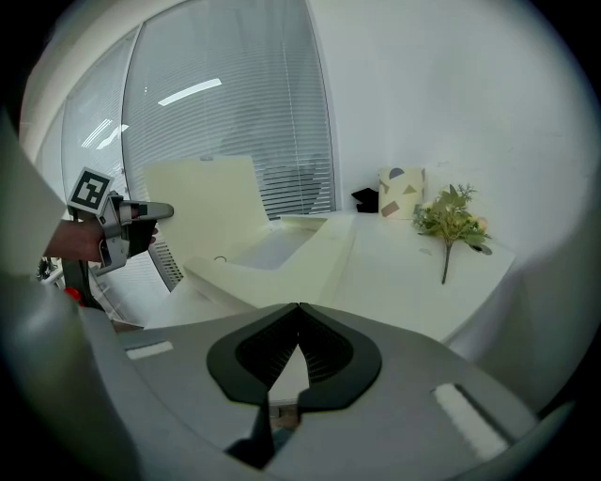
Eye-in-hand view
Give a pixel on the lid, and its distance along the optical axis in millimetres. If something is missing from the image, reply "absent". [202, 202], 262 mm
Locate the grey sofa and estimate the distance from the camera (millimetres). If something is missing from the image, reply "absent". absent
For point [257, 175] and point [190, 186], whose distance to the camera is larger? point [257, 175]
